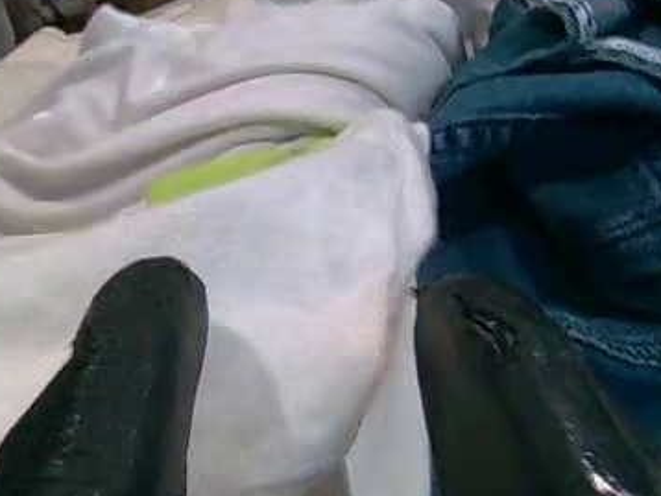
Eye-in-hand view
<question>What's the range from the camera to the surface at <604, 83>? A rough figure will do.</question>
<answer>22 centimetres.</answer>
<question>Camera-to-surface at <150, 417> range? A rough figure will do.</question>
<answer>7 centimetres.</answer>
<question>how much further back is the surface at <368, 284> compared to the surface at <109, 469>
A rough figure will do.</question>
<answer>7 centimetres.</answer>
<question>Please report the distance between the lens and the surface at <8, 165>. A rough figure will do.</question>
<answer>26 centimetres.</answer>
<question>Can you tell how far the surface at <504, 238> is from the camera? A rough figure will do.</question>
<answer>23 centimetres.</answer>
